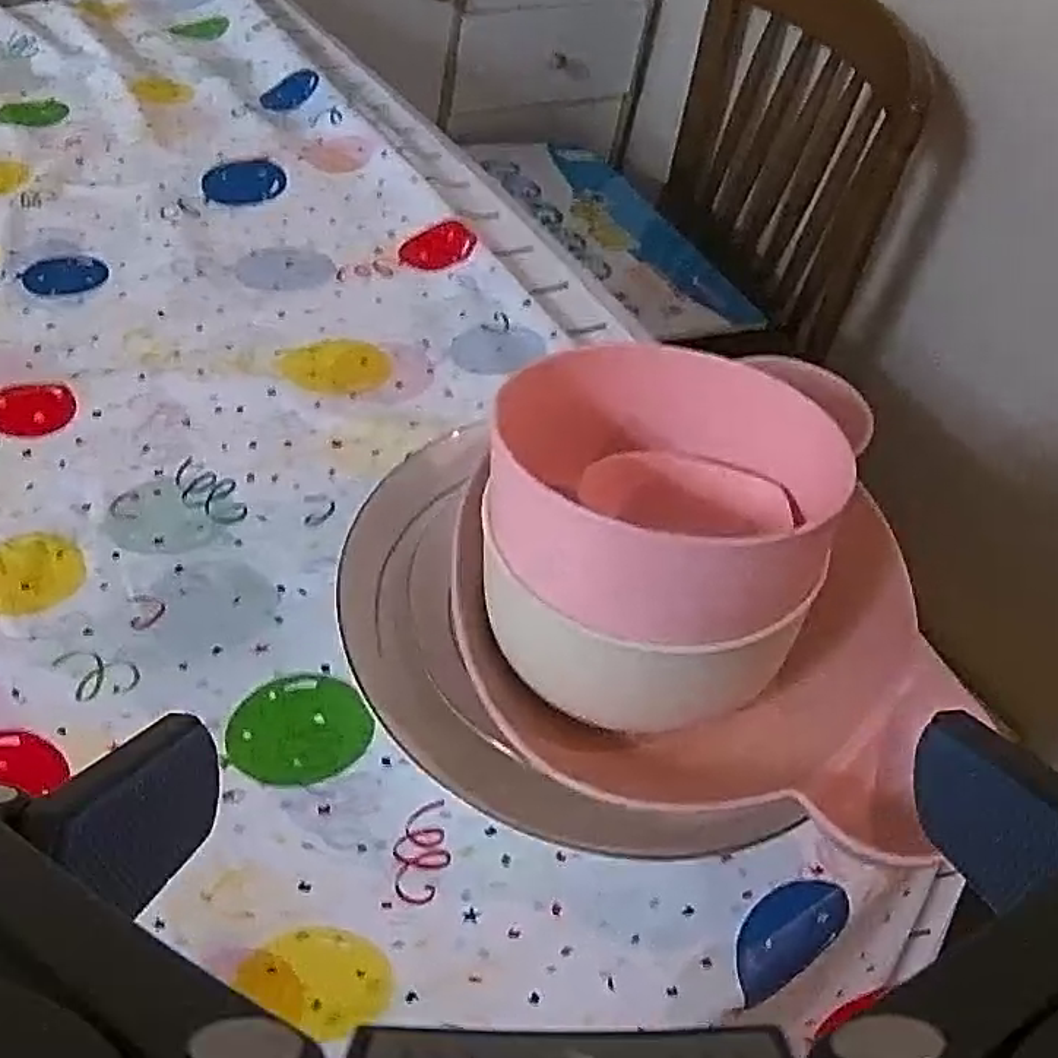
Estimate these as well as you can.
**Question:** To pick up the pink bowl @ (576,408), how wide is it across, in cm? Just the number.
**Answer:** 10.9

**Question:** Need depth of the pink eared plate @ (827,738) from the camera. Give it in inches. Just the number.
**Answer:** 13.7

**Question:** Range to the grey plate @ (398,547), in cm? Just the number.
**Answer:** 39.1

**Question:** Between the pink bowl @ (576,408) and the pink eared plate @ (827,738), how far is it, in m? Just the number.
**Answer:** 0.138

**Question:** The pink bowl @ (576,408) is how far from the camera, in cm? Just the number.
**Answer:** 36.1

